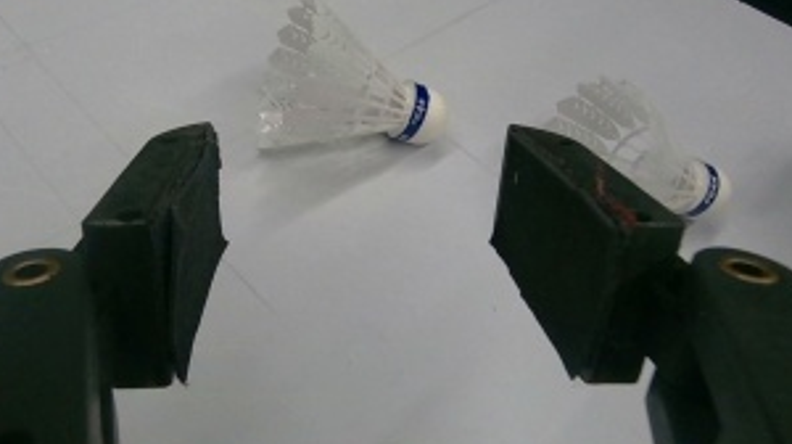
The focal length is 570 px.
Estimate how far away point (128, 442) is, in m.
0.166
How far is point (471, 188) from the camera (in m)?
0.249
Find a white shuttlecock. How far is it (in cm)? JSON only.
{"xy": [608, 120], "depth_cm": 23.4}
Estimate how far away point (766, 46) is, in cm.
35.4
